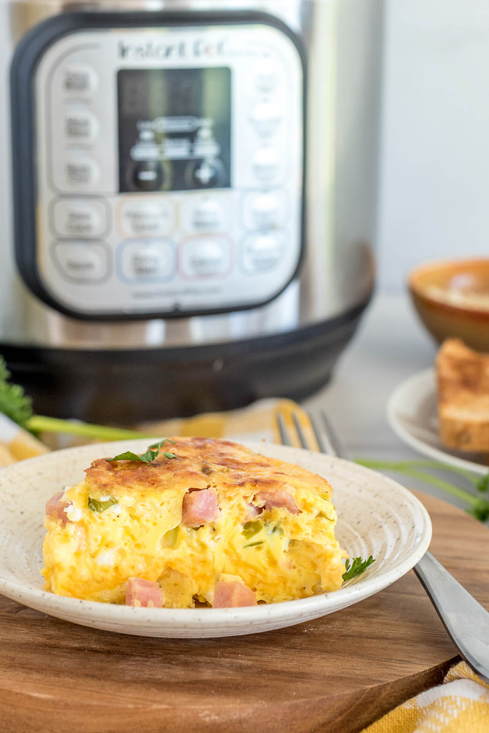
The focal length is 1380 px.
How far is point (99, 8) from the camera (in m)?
0.723
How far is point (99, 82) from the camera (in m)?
0.733
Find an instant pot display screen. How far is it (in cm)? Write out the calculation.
Location: (174, 129)
Edge pixels: (168, 189), (180, 69)
Size in pixels = sqrt((180 - 168)**2 + (189 - 69)**2) = 121 px
Physical size ~ 6.5 cm
Distance = focal length * physical size / size in pixels = 1380 * 6.5 / 121 = 74.1 cm
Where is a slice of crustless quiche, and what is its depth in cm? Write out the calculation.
Location: (191, 530)
Edge pixels: (47, 532), (332, 528)
Size in pixels = sqrt((332 - 47)**2 + (532 - 528)**2) = 285 px
Physical size ~ 11.3 cm
Distance = focal length * physical size / size in pixels = 1380 * 11.3 / 285 = 54.7 cm
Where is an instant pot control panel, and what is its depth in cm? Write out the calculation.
Location: (159, 165)
Edge pixels: (86, 316), (229, 22)
Size in pixels = sqrt((229 - 86)**2 + (316 - 22)**2) = 327 px
Physical size ~ 17.9 cm
Distance = focal length * physical size / size in pixels = 1380 * 17.9 / 327 = 75.5 cm
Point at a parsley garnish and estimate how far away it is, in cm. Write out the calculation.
Location: (146, 455)
Edge pixels: (106, 460), (173, 444)
Size in pixels = sqrt((173 - 106)**2 + (460 - 444)**2) = 69 px
Physical size ~ 2.9 cm
Distance = focal length * physical size / size in pixels = 1380 * 2.9 / 69 = 58.0 cm
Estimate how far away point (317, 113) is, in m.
0.790
